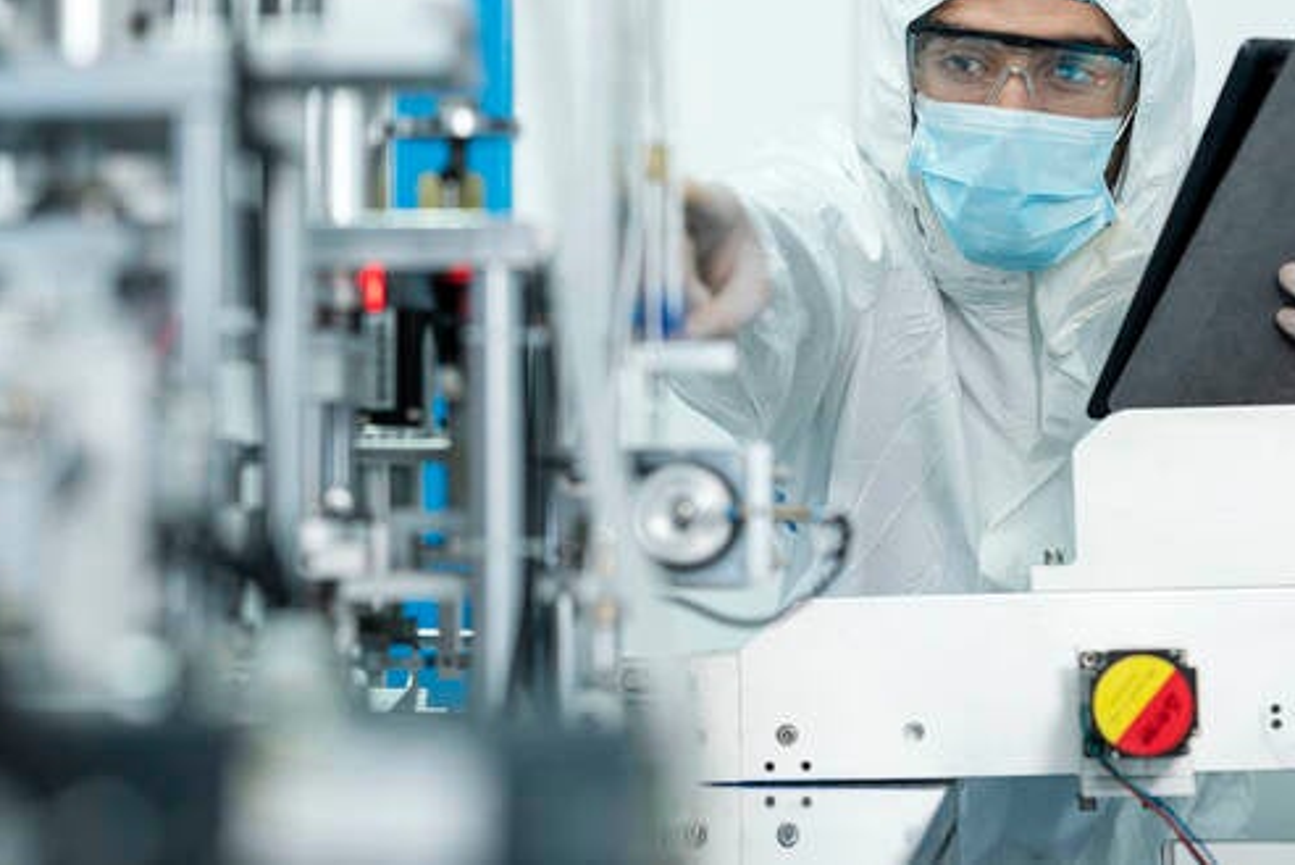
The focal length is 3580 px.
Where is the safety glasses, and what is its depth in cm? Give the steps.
Location: (1028, 61)
Edges: (910, 56), (1136, 85)
Size in pixels = √((1136 - 910)² + (85 - 56)²) = 228 px
Real size ≈ 15.1 cm
Distance = focal length × real size / size in pixels = 3580 × 15.1 / 228 = 237.1 cm
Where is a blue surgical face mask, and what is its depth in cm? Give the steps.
Location: (1015, 180)
Edges: (910, 151), (1112, 206)
Size in pixels = √((1112 - 910)² + (206 - 151)²) = 209 px
Real size ≈ 13.7 cm
Distance = focal length × real size / size in pixels = 3580 × 13.7 / 209 = 234.7 cm
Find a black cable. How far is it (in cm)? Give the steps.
Location: (791, 606)
Edges: (700, 616), (849, 550)
Size in pixels = √((849 - 700)² + (616 - 550)²) = 163 px
Real size ≈ 8.6 cm
Distance = focal length × real size / size in pixels = 3580 × 8.6 / 163 = 188.9 cm
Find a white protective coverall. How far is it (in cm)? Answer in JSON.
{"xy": [949, 329], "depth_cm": 246.0}
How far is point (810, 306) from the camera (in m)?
2.377
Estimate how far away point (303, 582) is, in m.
1.611
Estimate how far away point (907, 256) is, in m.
2.439
